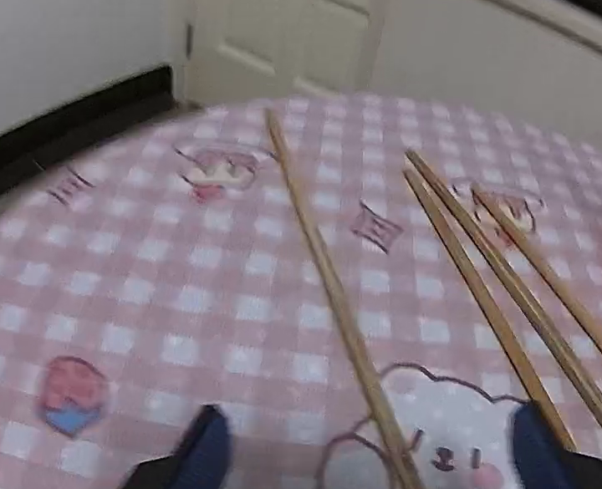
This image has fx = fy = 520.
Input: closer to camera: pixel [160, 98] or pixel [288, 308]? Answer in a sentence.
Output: Between pixel [160, 98] and pixel [288, 308], the lens is nearest to pixel [288, 308].
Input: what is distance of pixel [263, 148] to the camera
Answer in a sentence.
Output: The camera's distance to pixel [263, 148] comes out to 281 mm.
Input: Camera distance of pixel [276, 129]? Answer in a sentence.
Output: From the viewpoint of this photo, pixel [276, 129] is 294 mm away.
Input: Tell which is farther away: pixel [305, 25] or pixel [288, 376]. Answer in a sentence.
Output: Looking at pixel [305, 25] and pixel [288, 376], the one further back is pixel [305, 25].
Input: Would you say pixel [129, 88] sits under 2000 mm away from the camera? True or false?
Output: true
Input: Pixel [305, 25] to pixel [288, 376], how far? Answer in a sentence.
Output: The real-world distance between pixel [305, 25] and pixel [288, 376] is approximately 1230 mm.
